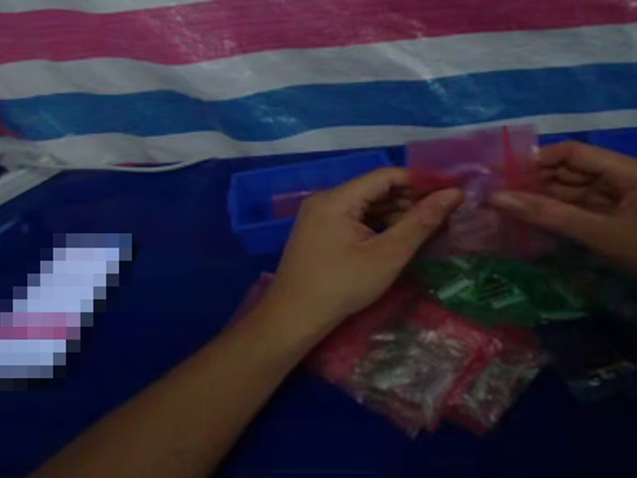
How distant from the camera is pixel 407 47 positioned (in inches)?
19.56

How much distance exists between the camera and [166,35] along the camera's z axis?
462 millimetres

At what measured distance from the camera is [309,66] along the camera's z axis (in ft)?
1.669

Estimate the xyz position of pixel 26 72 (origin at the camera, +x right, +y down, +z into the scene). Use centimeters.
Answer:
(-33.4, -24.7, 55.6)

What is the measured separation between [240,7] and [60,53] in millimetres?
211

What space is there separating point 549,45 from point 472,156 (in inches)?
12.02

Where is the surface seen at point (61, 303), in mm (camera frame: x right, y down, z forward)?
(-210, 66, 458)

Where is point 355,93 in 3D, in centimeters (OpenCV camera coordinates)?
(4.1, -20.5, 53.3)

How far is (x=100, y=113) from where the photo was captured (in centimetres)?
60.2

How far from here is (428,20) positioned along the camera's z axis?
0.472 metres

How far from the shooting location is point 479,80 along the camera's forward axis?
21.05 inches

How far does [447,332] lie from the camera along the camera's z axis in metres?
0.343

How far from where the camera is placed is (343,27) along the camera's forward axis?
474 mm

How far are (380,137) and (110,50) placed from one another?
1.032ft

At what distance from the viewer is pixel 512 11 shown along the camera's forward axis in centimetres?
46.6
